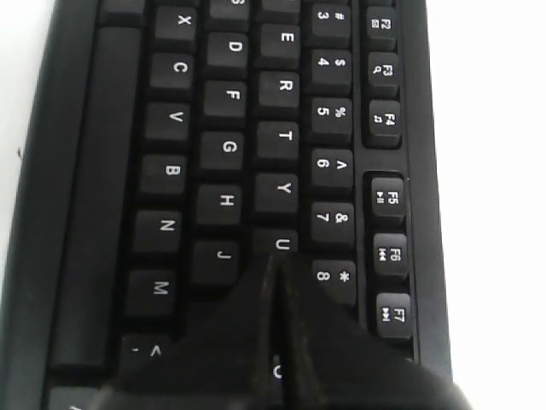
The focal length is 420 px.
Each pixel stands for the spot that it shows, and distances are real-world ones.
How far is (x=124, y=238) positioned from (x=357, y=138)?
3.42 inches

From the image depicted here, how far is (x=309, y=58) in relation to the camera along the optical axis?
0.511 feet

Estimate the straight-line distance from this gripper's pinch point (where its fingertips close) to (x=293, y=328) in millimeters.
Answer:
43

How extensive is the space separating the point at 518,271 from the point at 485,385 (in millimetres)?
45

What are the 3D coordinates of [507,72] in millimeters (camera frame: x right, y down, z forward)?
(102, -50, 185)

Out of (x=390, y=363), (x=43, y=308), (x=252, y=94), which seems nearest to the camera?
(x=390, y=363)

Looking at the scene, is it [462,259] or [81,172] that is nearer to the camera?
[81,172]

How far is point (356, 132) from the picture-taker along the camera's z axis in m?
0.152

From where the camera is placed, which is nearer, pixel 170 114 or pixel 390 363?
pixel 390 363

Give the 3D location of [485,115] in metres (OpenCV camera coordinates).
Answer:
(0.090, -0.031, 0.180)

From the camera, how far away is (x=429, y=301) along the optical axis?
0.140m

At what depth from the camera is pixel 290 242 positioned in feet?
0.455

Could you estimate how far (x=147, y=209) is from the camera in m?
0.140

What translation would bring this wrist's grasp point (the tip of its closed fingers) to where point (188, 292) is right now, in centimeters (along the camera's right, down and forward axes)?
(-2.8, 0.0, 1.5)

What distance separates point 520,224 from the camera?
17.1cm

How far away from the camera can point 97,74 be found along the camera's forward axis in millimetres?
151

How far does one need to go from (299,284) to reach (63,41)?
0.420 feet

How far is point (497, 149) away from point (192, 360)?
162 mm

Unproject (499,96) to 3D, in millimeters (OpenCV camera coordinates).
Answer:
(98, -39, 182)

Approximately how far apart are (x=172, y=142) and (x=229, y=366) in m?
0.098

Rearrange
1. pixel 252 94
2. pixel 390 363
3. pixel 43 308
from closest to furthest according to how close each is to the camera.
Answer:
pixel 390 363 < pixel 43 308 < pixel 252 94

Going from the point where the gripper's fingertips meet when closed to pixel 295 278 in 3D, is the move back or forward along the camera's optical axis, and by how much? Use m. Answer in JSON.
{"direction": "back", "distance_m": 0.022}

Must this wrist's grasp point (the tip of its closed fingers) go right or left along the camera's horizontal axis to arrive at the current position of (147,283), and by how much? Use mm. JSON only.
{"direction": "left", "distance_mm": 41}

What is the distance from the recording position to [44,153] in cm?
14.6

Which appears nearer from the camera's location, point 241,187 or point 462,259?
point 241,187

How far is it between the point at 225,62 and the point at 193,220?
5.9cm

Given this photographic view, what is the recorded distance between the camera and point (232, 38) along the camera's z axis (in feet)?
0.510
